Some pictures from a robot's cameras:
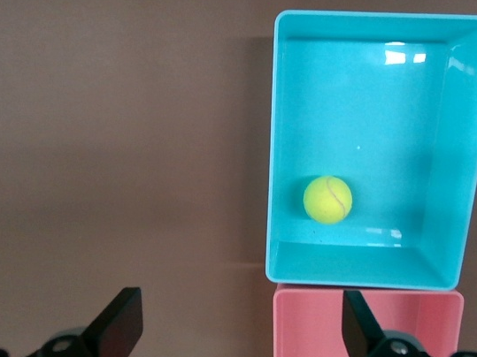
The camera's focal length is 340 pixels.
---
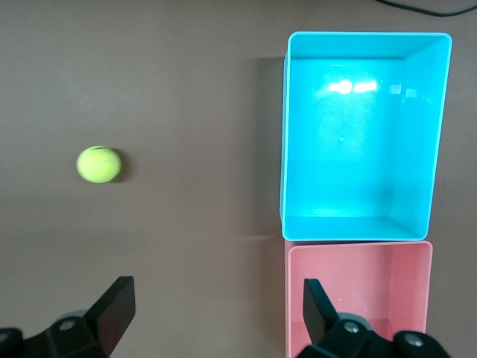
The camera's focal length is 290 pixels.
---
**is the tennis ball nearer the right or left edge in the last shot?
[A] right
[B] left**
[B] left

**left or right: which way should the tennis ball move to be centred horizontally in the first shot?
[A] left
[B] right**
[A] left

